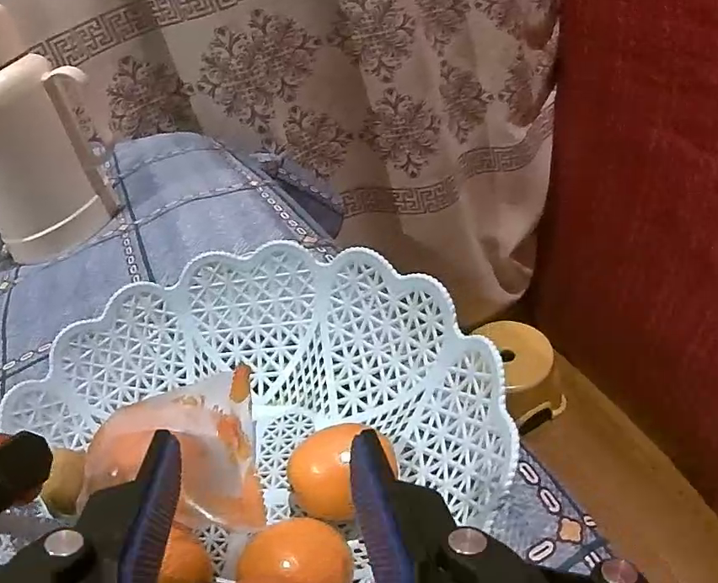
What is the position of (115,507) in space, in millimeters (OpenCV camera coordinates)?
(-45, 41, 84)

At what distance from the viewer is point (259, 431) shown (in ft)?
0.761

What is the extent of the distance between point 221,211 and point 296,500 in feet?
0.928

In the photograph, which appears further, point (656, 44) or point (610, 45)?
point (610, 45)

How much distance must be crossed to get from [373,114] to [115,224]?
0.448 metres

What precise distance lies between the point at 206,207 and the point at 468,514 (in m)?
0.341

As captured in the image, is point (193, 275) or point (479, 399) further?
point (193, 275)

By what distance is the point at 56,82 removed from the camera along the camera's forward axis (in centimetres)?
36.7

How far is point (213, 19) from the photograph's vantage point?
547 millimetres

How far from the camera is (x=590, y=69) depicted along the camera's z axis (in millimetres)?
825

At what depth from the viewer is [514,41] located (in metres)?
0.787

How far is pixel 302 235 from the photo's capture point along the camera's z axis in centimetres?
37.2

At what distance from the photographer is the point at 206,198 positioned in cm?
43.5

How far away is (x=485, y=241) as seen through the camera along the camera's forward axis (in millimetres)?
980

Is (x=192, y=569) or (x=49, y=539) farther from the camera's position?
(x=192, y=569)

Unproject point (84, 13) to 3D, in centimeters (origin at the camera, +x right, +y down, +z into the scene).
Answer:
(-33.2, -36.6, 52.8)

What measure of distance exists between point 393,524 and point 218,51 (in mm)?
617
